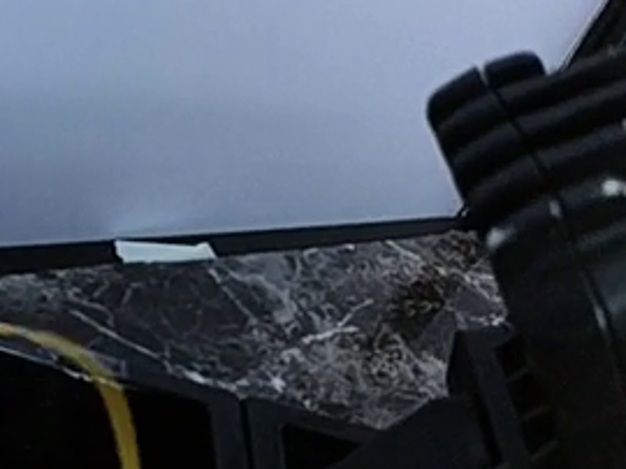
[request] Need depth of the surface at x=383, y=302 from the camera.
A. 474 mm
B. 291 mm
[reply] A
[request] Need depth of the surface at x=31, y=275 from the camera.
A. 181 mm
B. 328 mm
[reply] B
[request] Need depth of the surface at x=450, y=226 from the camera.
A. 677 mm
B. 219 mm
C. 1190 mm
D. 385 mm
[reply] A
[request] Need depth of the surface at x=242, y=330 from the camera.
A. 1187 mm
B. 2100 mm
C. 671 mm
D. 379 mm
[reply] D
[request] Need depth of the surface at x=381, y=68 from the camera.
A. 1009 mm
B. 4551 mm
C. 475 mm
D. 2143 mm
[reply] C
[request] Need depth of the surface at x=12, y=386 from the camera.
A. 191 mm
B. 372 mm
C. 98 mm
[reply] A
